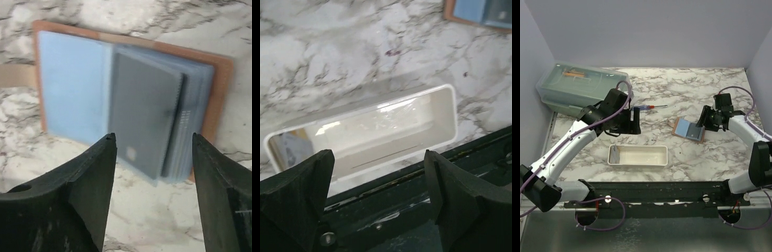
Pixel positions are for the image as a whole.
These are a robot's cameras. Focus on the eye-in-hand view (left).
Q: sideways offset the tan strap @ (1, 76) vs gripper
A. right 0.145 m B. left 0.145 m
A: B.
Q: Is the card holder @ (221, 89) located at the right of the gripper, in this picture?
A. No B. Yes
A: B.
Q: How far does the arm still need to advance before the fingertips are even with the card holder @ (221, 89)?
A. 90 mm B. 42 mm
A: B.
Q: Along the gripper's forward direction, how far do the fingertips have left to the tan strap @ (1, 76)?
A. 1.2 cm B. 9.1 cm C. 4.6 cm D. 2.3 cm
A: B.
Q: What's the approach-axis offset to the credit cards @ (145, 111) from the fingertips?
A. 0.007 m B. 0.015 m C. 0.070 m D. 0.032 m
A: D.
